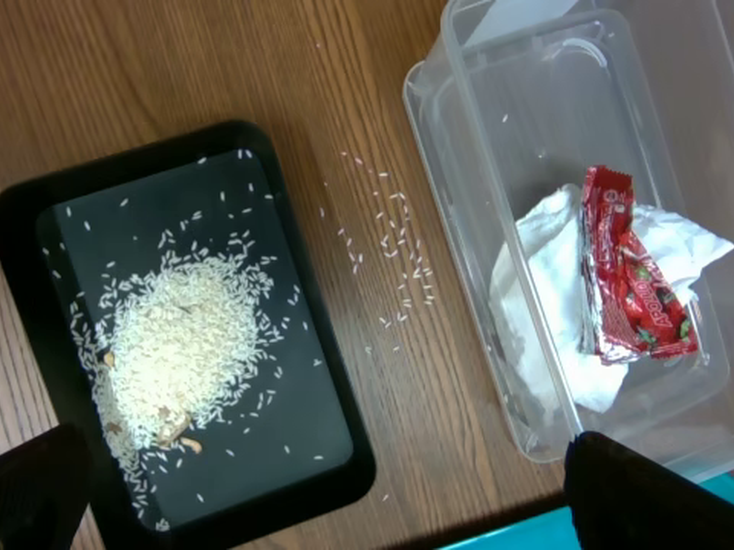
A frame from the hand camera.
need distance the surface at (x=315, y=191) to the black tray located at (x=14, y=229) Answer: The 3D distance between the surface at (x=315, y=191) and the black tray located at (x=14, y=229) comes to 20.6 cm.
In this image, is the surface at (x=349, y=387) over 20 cm away from the camera? (yes/no) Answer: yes
From where this photo was taken, how far away is the black tray located at (x=14, y=229)? Answer: Looking through the camera, the black tray located at (x=14, y=229) is about 31.2 cm away.
What's the distance to the surface at (x=334, y=442) from the camera position? Answer: The photo places the surface at (x=334, y=442) at a depth of 37.2 cm.
I'm checking: the red wrapper located at (x=629, y=268) further than 58 cm from the camera? (yes/no) Answer: no
distance camera the surface at (x=425, y=263) Answer: Seen from the camera, the surface at (x=425, y=263) lies at a depth of 38.4 cm.
